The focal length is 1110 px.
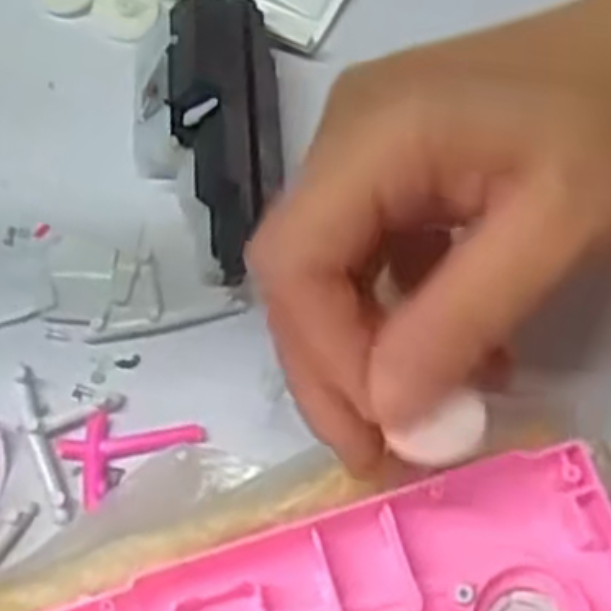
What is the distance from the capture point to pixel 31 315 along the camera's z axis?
13.82 inches

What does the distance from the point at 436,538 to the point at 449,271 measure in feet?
0.27

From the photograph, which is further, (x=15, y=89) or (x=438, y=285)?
(x=15, y=89)

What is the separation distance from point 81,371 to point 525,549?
0.14 m

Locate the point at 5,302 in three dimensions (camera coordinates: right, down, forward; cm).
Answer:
(-9.4, -0.1, 35.3)

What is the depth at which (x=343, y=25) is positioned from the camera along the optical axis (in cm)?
39.9

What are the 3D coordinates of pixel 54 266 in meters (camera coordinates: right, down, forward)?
(-0.080, -0.013, 0.356)

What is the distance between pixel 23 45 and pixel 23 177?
5.6cm

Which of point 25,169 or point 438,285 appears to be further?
point 25,169

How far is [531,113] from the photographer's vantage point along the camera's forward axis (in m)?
0.23

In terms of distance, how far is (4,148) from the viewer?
381 millimetres

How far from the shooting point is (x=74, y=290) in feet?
1.15

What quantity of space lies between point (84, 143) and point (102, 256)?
0.05 m

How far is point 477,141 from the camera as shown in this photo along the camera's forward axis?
23.5cm

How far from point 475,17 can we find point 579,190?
18.9 cm

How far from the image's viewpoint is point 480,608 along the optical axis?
28.3cm

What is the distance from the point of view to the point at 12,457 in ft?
1.10

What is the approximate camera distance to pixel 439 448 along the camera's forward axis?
0.25 meters

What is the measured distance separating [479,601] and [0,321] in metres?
0.17

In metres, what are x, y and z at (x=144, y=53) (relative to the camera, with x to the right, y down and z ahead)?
(-0.055, -0.086, 0.375)
